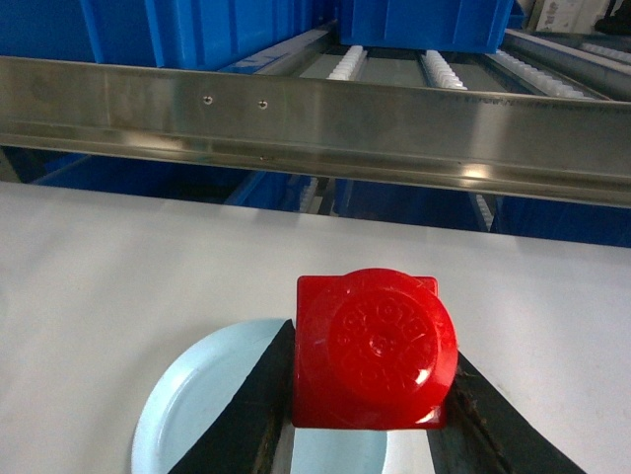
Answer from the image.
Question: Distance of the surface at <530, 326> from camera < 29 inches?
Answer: Yes

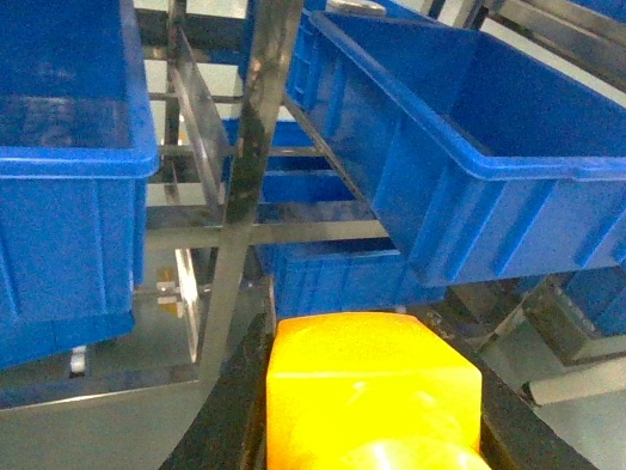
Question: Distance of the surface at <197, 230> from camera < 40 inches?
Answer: Yes

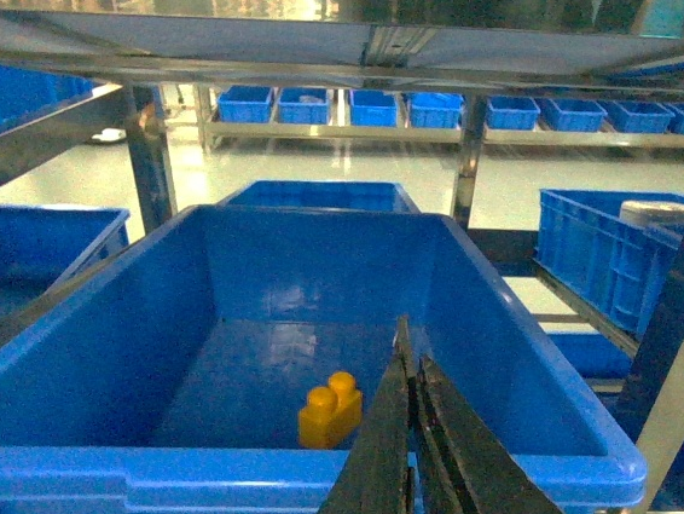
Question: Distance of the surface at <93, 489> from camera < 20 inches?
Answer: Yes

